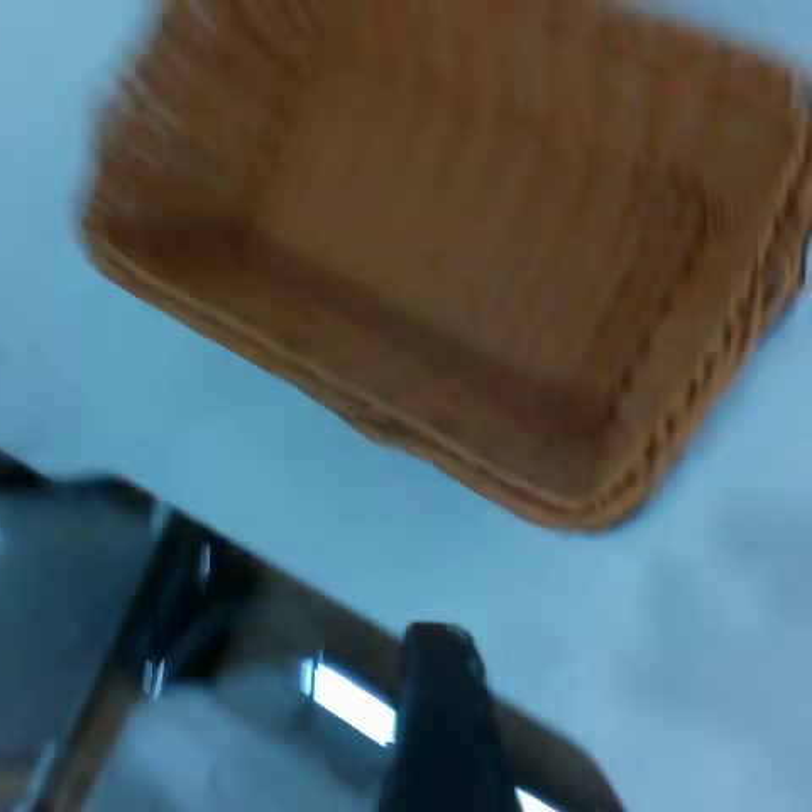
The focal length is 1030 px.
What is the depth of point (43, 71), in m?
0.709
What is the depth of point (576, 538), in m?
0.551
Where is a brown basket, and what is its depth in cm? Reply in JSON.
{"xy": [472, 237], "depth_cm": 57.4}
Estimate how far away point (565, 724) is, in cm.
54.8
